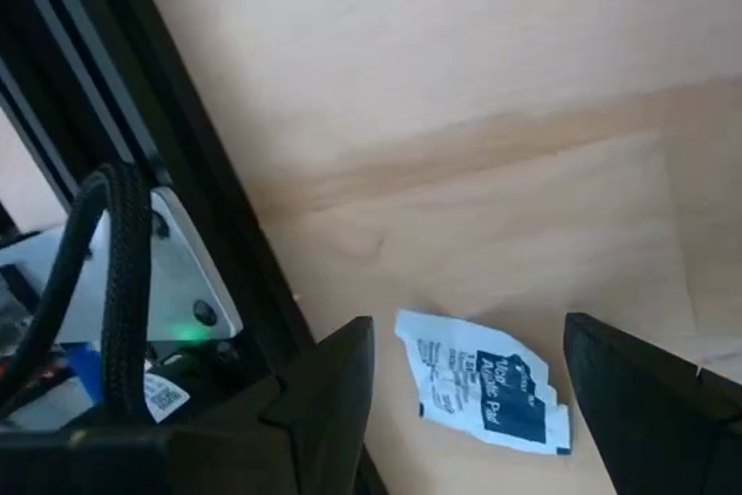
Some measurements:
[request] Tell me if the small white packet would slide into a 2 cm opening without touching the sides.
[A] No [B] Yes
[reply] A
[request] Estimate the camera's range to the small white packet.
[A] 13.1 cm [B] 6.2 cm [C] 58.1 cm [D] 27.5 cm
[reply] A
